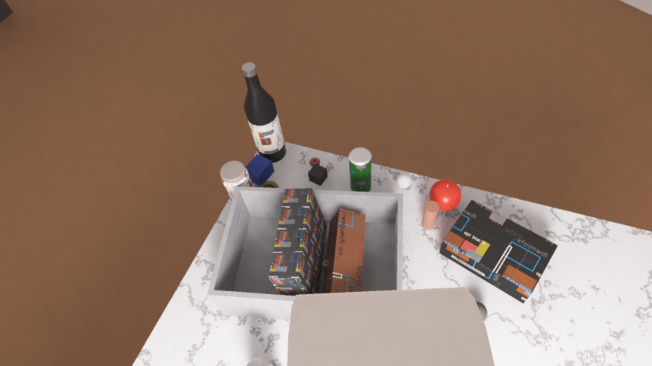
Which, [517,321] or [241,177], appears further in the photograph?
[241,177]

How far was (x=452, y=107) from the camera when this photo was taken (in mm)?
2372

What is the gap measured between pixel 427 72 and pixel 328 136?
0.731 metres

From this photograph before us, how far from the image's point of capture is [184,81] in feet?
8.756

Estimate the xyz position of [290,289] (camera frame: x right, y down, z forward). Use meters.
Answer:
(-0.070, 0.210, 0.862)

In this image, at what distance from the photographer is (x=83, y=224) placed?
212.2 centimetres

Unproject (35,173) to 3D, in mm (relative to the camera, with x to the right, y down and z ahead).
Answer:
(-1554, -53, 2338)

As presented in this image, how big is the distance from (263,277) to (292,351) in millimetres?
822

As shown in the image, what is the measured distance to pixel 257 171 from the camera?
3.684 ft

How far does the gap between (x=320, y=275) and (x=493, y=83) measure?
1.920 meters

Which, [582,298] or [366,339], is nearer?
[366,339]

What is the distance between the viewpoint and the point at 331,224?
102.1cm

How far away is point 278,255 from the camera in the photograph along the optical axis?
850 mm

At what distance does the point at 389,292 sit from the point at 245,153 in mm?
2129

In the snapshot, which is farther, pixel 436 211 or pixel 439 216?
pixel 439 216

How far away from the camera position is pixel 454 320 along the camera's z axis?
0.203 m

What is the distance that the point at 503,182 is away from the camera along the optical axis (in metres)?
2.071
